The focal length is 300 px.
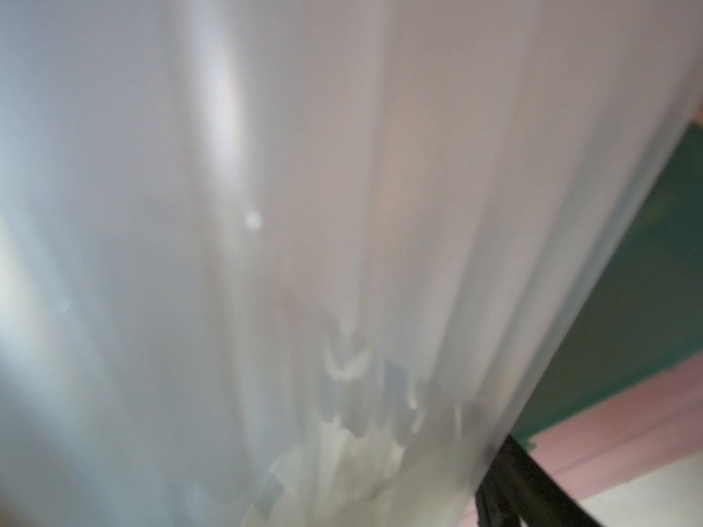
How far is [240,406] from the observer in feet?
0.428

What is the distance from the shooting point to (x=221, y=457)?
0.265 feet

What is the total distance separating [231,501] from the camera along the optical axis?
0.191 metres

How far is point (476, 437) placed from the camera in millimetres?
83
